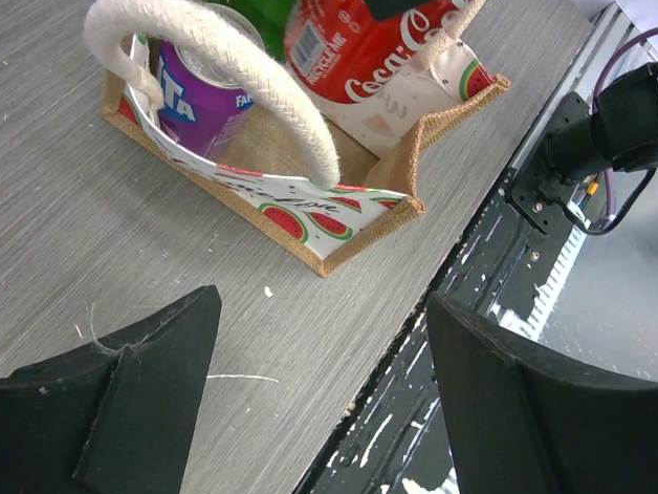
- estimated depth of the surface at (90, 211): 30.2 cm.
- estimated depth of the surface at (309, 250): 34.6 cm.
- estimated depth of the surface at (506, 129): 47.4 cm.
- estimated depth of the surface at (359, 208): 24.9 cm.
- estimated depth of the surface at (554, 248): 46.4 cm.
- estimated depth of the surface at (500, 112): 47.6 cm.
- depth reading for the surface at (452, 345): 11.9 cm.
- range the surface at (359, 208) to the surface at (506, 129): 31.3 cm.
